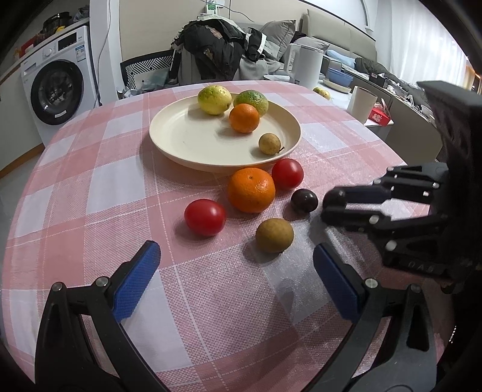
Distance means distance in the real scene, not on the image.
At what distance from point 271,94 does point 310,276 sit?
38.6cm

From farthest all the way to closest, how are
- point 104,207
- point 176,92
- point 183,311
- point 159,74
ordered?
point 159,74
point 176,92
point 104,207
point 183,311

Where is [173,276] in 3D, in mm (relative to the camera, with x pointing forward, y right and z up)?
(121, -47, -66)

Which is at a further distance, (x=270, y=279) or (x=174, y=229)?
(x=174, y=229)

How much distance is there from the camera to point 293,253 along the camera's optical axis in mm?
139

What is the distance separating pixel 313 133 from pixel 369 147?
11.7 centimetres

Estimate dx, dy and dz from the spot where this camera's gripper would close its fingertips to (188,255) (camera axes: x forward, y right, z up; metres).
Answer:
(0.004, -0.037, -0.017)

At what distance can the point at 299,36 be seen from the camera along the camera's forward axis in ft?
4.08

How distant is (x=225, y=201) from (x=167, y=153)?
2.92 inches

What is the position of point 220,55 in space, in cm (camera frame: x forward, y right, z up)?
(86.0, -8.3, 76.3)

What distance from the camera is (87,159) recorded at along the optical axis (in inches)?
8.05

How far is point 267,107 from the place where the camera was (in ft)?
0.84

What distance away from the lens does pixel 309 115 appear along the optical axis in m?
0.32

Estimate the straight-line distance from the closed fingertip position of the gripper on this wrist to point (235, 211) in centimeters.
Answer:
3.7

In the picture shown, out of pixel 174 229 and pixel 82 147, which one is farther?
pixel 82 147

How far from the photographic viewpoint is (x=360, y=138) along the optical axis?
28.8cm

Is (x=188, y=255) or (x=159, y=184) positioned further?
(x=159, y=184)

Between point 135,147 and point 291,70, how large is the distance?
0.83 metres

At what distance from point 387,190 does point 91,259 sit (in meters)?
0.27

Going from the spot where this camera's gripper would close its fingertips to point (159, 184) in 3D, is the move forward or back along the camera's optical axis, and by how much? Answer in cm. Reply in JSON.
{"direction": "forward", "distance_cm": 5.1}

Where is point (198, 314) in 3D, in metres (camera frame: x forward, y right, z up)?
(0.104, -0.026, -0.087)

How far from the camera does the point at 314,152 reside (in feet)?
0.77

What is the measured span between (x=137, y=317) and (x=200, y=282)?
2.27 inches

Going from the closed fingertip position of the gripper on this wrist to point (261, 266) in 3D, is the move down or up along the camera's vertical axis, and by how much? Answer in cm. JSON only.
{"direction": "down", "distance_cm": 2.4}

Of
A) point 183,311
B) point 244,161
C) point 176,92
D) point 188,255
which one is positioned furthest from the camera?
point 176,92

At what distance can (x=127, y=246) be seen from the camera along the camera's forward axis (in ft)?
0.43

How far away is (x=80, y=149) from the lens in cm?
22.0
